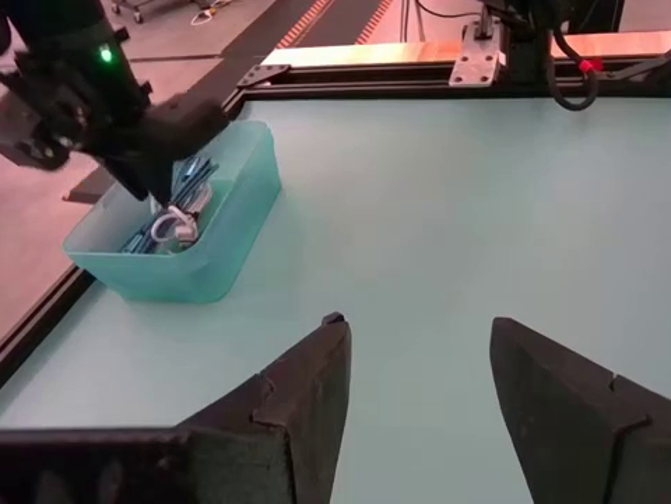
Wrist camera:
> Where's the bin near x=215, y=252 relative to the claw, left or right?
left
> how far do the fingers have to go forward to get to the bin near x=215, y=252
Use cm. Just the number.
24
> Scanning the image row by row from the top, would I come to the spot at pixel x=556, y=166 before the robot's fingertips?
yes
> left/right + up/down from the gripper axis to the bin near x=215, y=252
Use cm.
14 to the left / 7 down
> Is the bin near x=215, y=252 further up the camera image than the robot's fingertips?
yes
